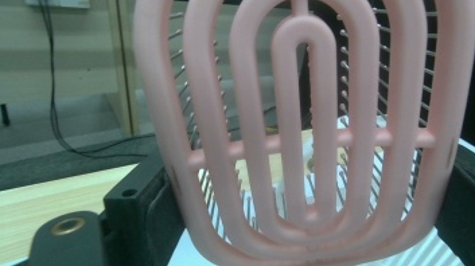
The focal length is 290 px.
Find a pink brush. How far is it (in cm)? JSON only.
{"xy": [302, 246], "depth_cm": 8.1}
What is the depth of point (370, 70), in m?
0.067
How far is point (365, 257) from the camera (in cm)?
8.5
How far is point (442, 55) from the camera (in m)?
0.067
